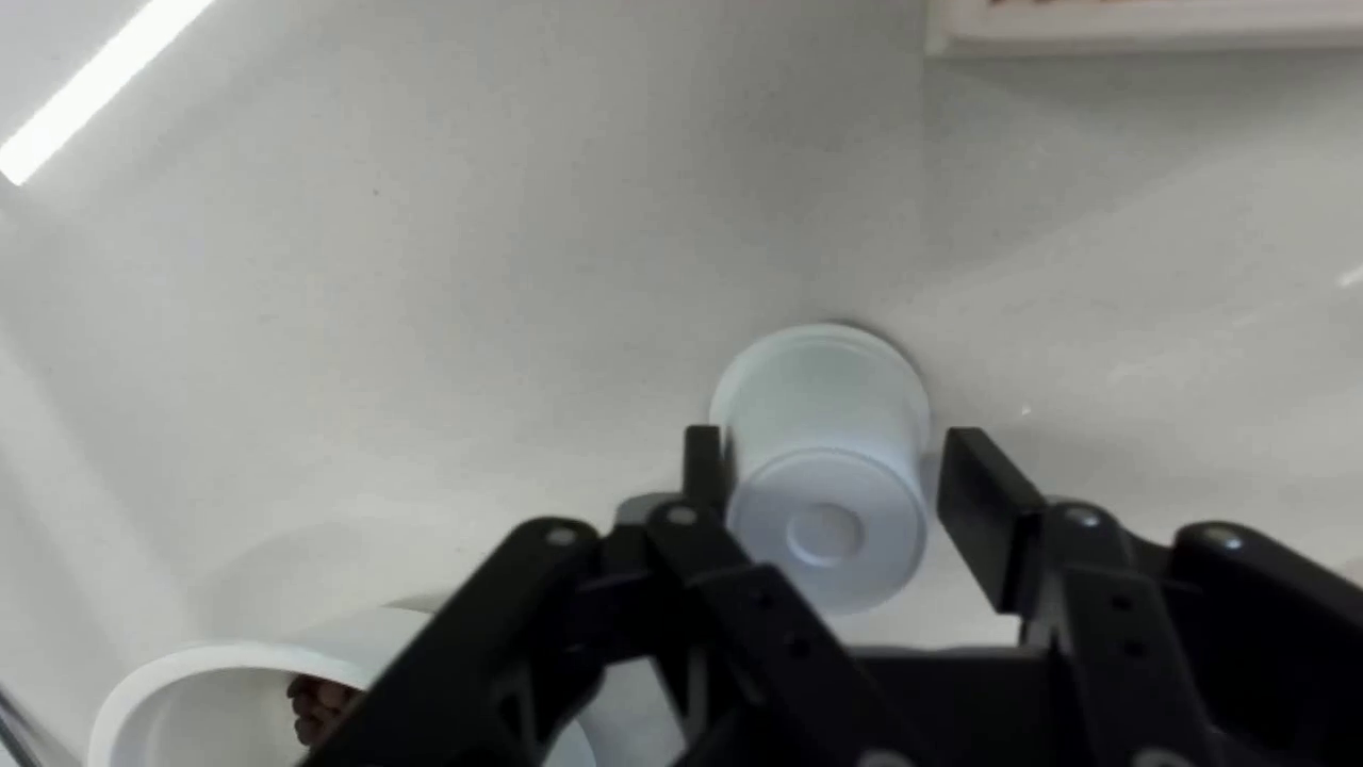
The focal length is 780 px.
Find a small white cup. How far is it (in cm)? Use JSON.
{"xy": [825, 534], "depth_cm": 14.0}
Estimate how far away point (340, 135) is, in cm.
18.5
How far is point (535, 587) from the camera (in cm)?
10.5
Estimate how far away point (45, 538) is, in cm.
26.4
